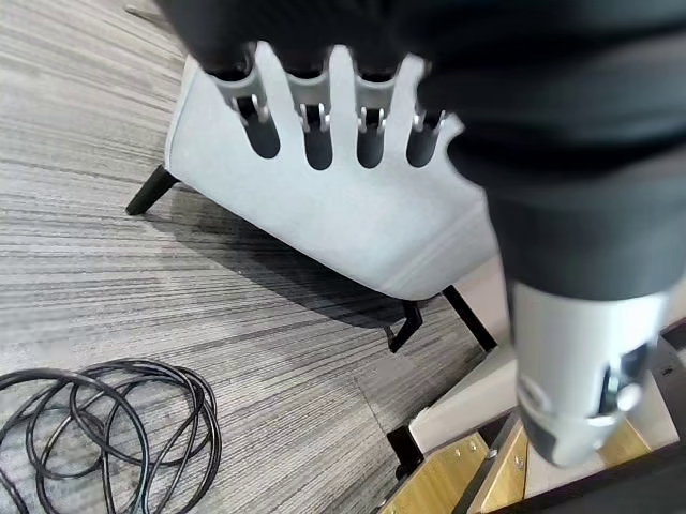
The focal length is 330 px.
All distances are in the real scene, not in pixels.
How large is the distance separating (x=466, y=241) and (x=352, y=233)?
19.8 cm

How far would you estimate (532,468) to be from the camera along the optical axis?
321 millimetres

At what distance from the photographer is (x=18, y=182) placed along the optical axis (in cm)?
50.8

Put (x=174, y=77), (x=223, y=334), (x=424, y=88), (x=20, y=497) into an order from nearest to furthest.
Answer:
(x=424, y=88), (x=20, y=497), (x=223, y=334), (x=174, y=77)

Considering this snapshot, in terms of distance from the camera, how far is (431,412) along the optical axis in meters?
0.609

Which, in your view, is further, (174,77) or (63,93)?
(174,77)

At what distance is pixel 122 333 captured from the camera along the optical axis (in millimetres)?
457

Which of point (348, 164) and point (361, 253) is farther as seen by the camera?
point (361, 253)

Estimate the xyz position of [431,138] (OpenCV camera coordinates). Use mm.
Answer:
(38, -63, 153)

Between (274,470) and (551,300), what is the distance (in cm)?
50.3

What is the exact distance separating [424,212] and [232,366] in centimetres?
38.3

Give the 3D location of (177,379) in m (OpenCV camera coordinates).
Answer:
(-0.231, 0.140, 0.445)

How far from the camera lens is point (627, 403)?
0.232 ft

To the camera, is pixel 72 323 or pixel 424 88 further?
pixel 72 323

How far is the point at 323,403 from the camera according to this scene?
1.885ft

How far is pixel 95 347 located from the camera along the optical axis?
42.7cm

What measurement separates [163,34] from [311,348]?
1.201m

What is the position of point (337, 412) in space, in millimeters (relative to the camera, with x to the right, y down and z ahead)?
(-22, 241, 579)

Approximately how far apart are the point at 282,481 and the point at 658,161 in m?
0.533

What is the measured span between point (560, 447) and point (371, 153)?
14.8 centimetres

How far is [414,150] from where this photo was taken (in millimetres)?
164

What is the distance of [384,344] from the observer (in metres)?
0.776

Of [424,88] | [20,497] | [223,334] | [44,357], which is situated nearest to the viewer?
[424,88]
